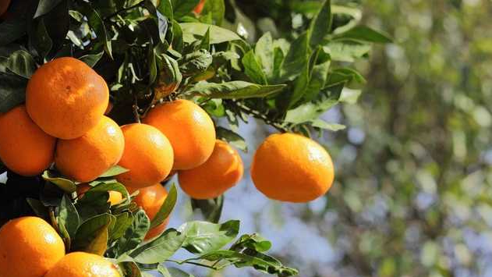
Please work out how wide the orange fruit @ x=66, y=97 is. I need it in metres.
0.060 metres.
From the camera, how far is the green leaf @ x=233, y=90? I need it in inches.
35.8 inches.
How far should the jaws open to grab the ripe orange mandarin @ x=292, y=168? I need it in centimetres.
6.0 centimetres.
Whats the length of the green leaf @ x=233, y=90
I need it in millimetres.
80 millimetres.
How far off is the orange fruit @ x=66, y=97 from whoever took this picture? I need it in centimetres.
80.8 centimetres.
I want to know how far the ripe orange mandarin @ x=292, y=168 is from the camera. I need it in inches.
38.7 inches.
